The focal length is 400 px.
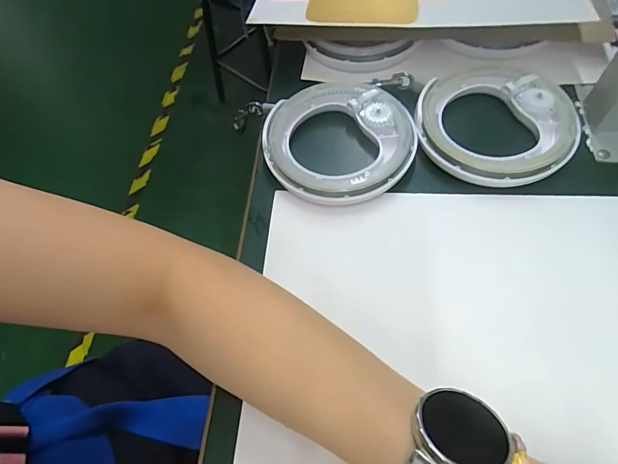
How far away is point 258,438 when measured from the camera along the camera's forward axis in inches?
10.44

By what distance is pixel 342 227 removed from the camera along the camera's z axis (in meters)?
0.33

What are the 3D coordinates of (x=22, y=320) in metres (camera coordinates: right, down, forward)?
(-0.145, 0.045, 0.203)

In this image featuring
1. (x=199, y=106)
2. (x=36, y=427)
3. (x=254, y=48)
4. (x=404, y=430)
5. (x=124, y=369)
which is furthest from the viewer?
(x=199, y=106)

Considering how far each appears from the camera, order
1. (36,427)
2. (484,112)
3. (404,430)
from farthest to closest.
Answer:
(484,112)
(36,427)
(404,430)

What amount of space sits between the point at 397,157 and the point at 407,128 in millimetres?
35

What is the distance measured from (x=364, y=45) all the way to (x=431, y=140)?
13.1 cm

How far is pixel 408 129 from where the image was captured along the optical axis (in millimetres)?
345

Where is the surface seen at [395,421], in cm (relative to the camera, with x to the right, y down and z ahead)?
(3.8, 8.4, 17.8)

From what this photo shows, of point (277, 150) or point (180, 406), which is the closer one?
point (277, 150)

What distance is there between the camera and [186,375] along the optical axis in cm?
42.5

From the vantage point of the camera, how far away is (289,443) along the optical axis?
0.26 m

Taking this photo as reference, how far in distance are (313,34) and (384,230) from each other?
0.22 m

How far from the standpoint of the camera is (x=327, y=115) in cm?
38.7

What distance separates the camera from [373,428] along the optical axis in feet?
0.58

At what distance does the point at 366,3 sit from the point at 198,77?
138.0 cm

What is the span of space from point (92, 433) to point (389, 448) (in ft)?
0.94

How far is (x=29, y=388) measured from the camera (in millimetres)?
376

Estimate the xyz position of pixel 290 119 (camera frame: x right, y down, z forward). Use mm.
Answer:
(-17, -104, 370)

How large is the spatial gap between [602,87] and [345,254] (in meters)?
0.26

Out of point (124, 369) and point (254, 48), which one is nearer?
point (124, 369)

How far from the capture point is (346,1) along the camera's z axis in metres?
0.42

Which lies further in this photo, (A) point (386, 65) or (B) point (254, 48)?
(B) point (254, 48)
